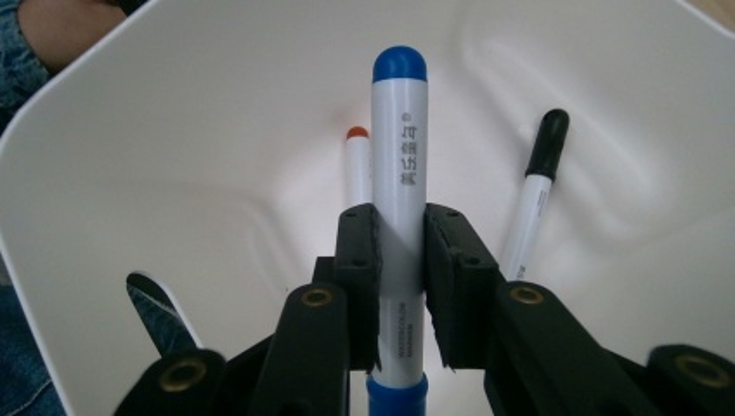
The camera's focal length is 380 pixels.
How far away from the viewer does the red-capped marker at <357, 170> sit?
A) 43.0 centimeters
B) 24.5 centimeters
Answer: B)
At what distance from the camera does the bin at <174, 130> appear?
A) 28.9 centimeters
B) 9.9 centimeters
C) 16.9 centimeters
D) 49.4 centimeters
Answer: C)
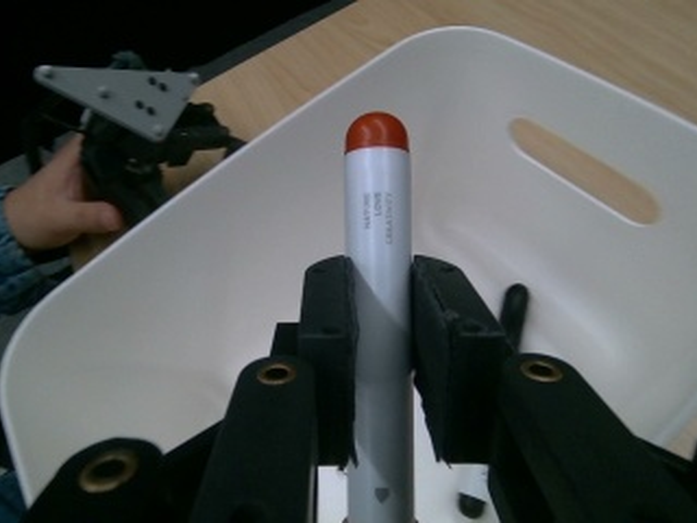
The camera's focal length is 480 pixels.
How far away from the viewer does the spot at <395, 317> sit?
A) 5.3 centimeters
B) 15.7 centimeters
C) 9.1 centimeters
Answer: C)
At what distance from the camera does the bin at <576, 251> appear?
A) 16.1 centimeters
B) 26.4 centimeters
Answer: B)
